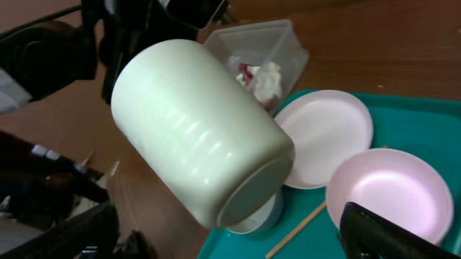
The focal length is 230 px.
As a diptych made by cutting this image in two, which panel omits the part of the plate at x=324, y=121, left or right?
Answer:
left
Of right or left, which half of the picture lacks the part of the teal tray at x=416, y=122?
Answer:
left
Would rotating the camera to the left push the teal tray at x=416, y=122 further from the centre of view?
Answer:
yes
